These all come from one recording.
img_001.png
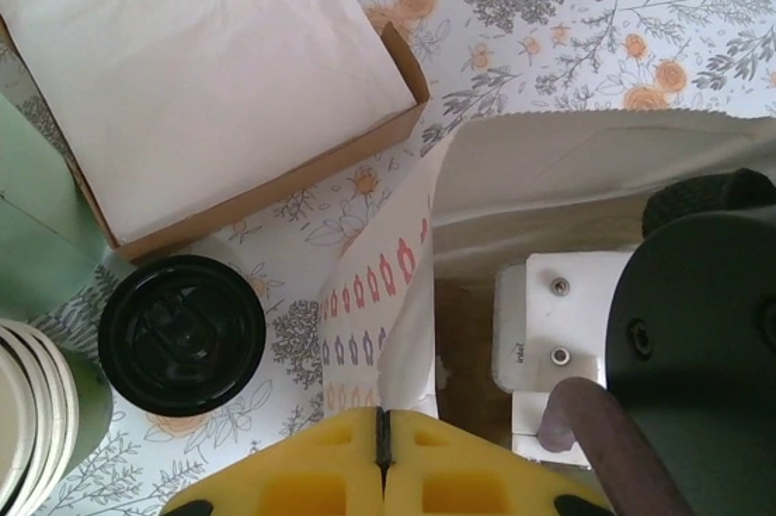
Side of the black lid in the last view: left.
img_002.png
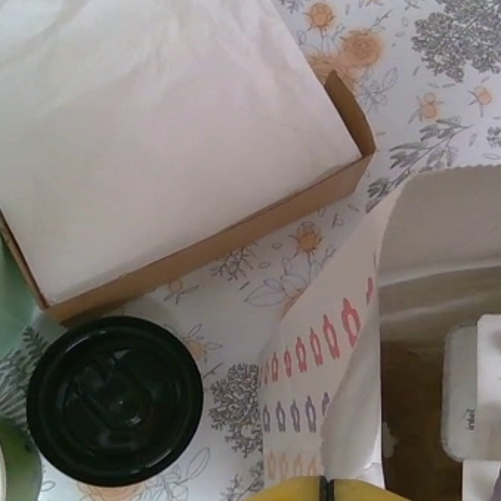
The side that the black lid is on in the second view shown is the left.
